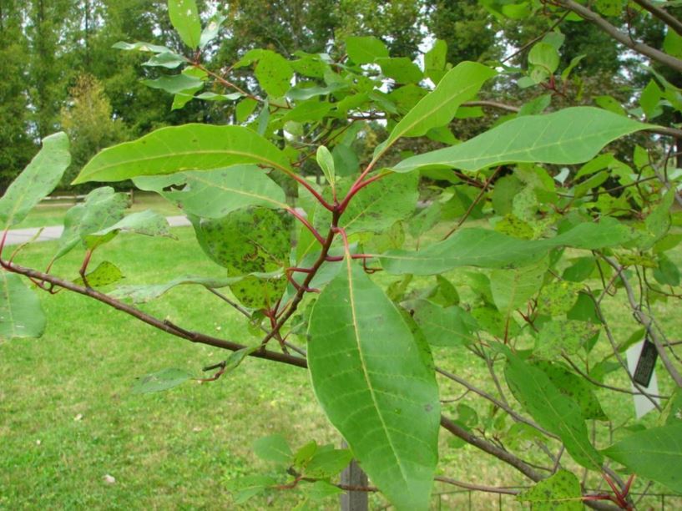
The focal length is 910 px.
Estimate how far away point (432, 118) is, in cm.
44.8
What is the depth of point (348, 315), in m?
0.441
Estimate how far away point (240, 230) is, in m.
0.530
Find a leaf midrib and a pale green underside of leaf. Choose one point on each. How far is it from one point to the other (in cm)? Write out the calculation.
Leaf midrib: at (365, 370), depth ≈ 42.7 cm
Pale green underside of leaf: at (532, 142), depth ≈ 43.5 cm
Offset across the image ≈ 13.4 cm
Depth offset = 43.5 − 42.7 = 0.8 cm
Straight-line distance = √(offset across the image² + depth offset²) = √(13.4² + 0.8²) = 13.4 cm
